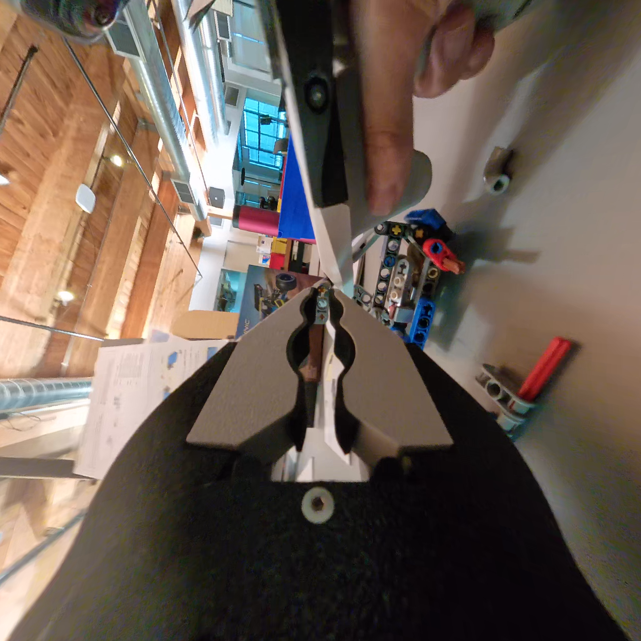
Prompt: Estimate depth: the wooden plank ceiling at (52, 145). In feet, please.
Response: 10ft

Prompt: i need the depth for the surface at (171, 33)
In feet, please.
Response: 15ft

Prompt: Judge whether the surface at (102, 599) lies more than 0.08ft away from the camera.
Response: yep

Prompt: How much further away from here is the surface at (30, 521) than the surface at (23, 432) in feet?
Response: 3ft

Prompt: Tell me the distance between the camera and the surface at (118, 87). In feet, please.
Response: 11ft

